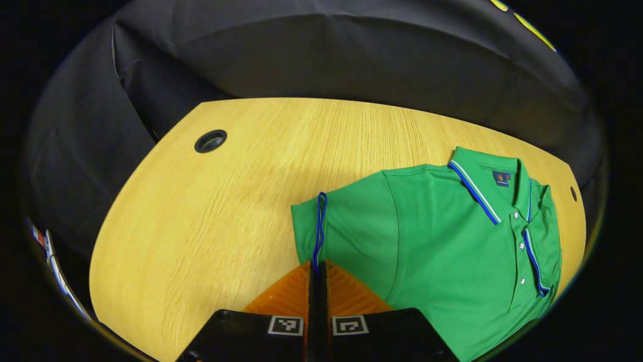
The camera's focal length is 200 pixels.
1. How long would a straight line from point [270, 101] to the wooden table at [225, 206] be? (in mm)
229 millimeters.
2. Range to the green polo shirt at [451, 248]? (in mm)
136 millimeters.
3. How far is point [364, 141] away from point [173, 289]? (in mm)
278 millimeters.
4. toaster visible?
No.
